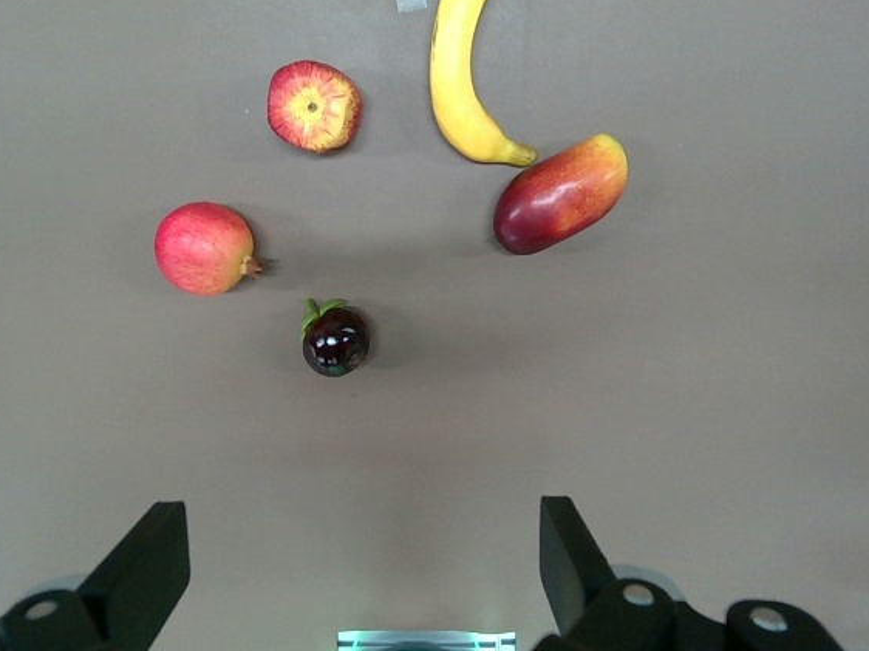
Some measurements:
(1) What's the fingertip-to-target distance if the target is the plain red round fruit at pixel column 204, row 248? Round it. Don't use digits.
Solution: Thirty-five centimetres
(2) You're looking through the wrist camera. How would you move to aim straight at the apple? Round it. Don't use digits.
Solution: Left six centimetres, up seventeen centimetres
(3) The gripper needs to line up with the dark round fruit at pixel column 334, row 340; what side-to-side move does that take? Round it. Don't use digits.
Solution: Left five centimetres
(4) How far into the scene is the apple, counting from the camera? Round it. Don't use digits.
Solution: Forty-four centimetres
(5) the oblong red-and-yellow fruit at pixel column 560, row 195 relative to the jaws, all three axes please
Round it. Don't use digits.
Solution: Right thirteen centimetres, up eleven centimetres, forward thirty-one centimetres
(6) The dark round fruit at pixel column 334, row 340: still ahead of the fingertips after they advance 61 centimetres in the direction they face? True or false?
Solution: False
